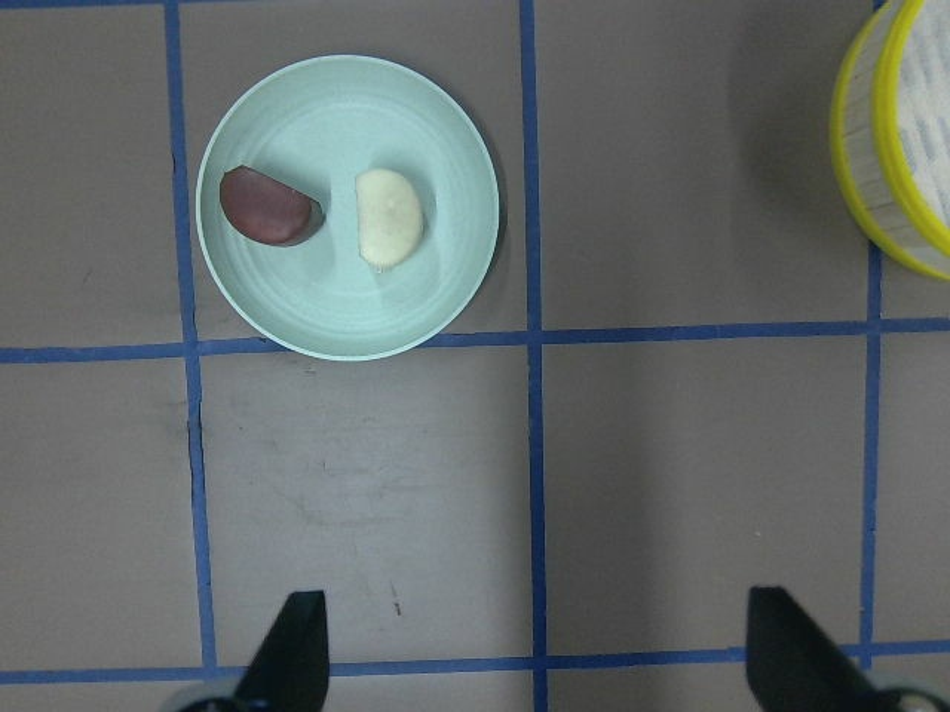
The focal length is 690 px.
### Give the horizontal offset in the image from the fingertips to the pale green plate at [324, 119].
12.0cm left.

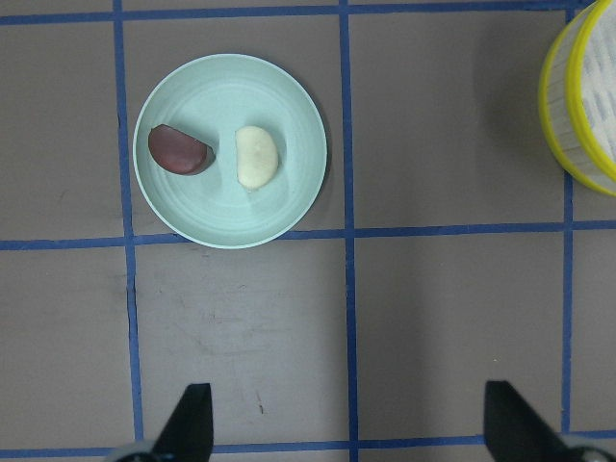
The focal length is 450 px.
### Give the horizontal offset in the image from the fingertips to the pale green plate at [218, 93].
11.3cm left.

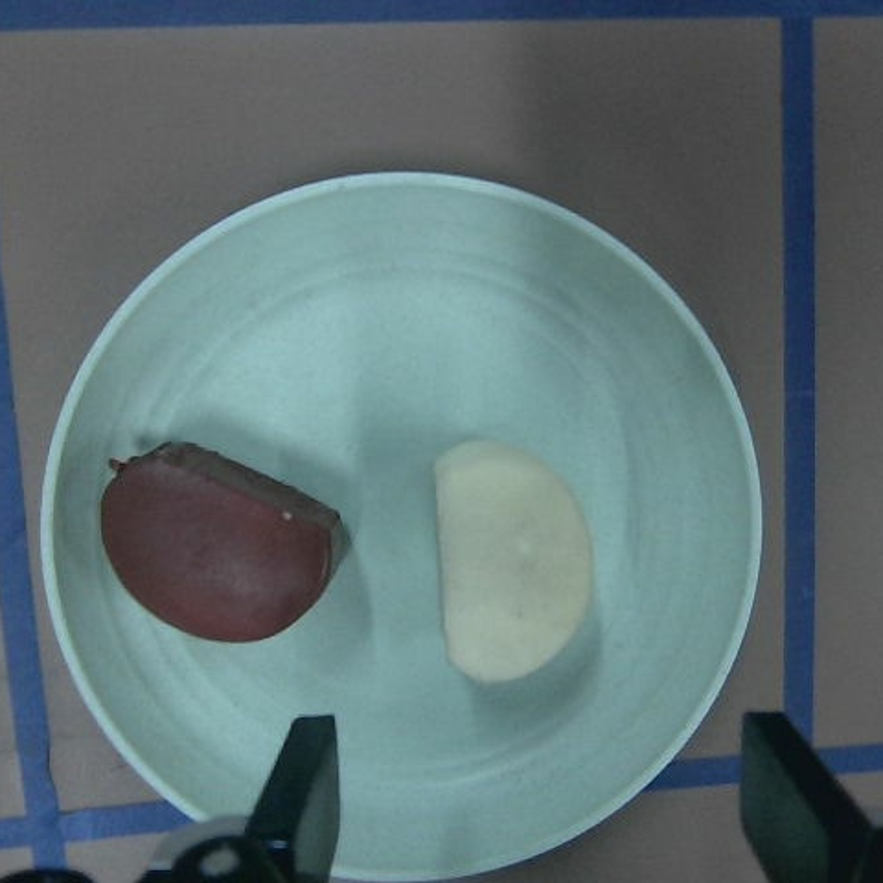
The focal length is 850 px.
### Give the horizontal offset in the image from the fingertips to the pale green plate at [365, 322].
4.4cm left.

